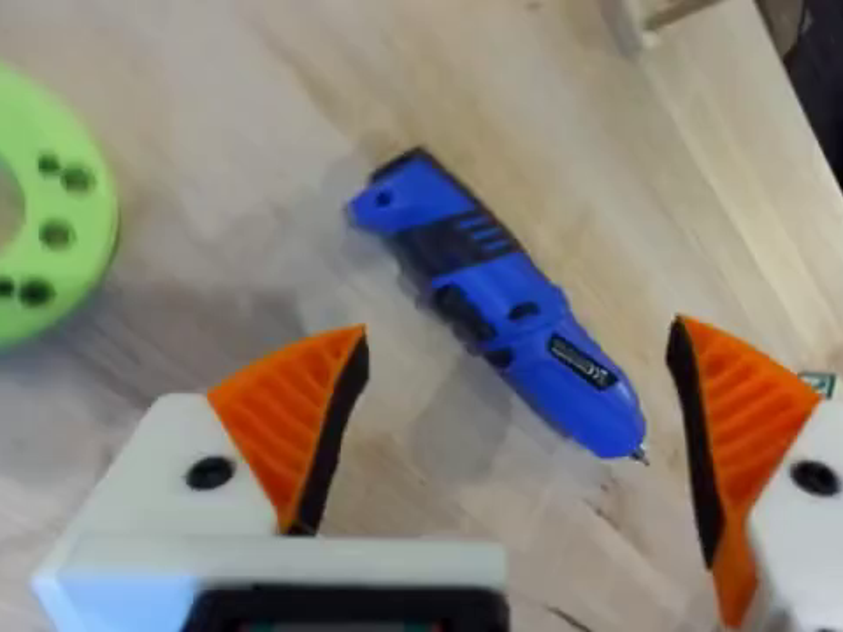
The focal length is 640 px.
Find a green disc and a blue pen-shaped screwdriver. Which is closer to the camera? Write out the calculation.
Green disc: pixel (14, 222), depth ≈ 21.0 cm
Blue pen-shaped screwdriver: pixel (497, 308), depth ≈ 29.0 cm
Compare the depths: 21.0 < 29.0
Answer: green disc
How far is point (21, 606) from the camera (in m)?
0.220
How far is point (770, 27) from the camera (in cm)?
183.5
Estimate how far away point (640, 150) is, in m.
0.399
